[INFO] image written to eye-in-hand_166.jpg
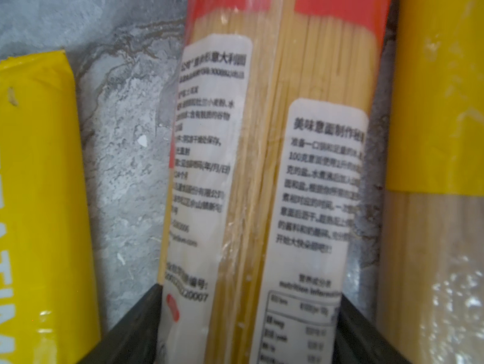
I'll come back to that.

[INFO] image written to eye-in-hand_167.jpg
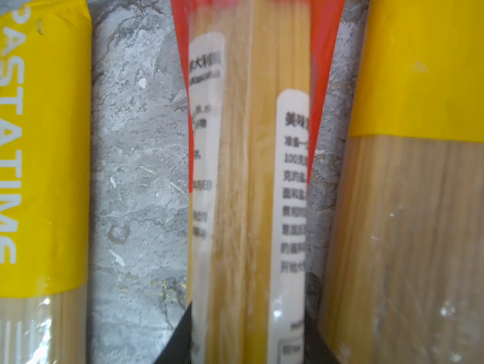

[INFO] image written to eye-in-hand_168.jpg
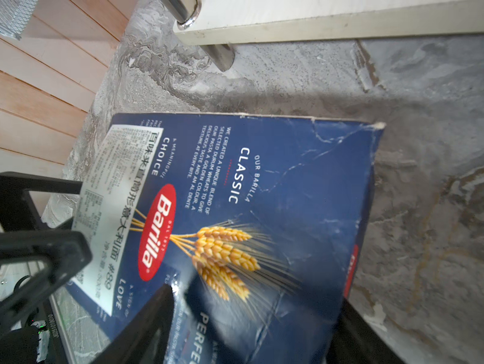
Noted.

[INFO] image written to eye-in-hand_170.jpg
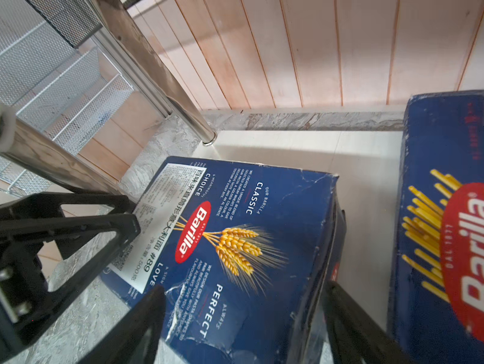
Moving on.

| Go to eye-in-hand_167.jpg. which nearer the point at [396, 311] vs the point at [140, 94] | The point at [396, 311] |
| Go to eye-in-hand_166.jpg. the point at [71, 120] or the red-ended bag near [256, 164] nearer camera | The red-ended bag near [256, 164] |
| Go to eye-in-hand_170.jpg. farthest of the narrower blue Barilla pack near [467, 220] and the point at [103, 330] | The point at [103, 330] |
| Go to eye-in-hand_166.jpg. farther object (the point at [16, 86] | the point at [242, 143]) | The point at [16, 86] |
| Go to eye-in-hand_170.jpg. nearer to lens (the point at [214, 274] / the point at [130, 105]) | The point at [214, 274] |
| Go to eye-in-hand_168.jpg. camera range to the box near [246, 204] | 9.4 centimeters |
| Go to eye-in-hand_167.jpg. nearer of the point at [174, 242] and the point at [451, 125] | The point at [451, 125] |
